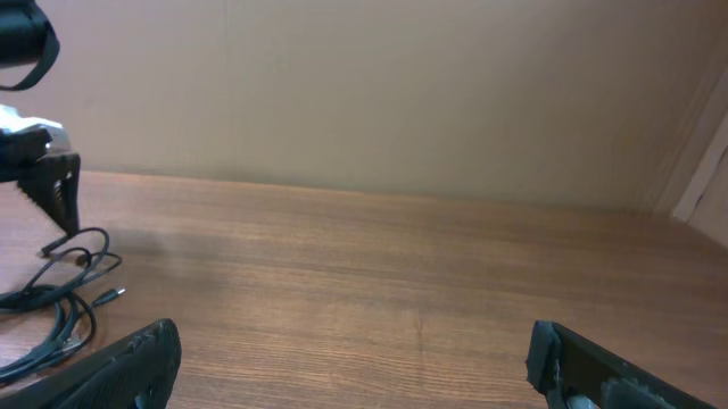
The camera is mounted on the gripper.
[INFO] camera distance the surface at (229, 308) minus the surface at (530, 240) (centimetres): -16
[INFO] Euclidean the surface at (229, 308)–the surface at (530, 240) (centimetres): 41
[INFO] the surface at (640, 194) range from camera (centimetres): 64
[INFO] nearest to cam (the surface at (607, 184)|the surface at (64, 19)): surface at (64, 19)
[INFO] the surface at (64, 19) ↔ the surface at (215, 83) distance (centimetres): 23
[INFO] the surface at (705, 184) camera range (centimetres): 60
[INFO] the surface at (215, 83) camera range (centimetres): 58
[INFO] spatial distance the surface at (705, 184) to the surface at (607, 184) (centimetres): 14
